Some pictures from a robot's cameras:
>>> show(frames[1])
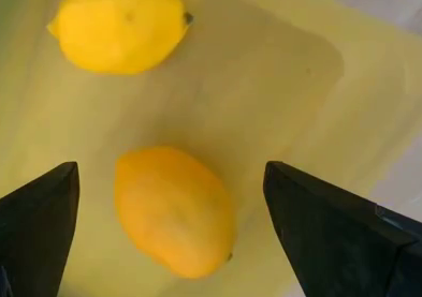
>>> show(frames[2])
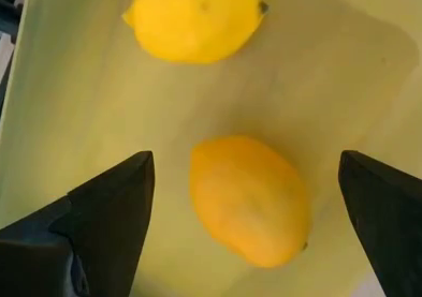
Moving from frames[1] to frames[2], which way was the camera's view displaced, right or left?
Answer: left
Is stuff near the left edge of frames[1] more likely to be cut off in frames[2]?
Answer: no
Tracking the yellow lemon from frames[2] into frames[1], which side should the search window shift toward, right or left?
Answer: left
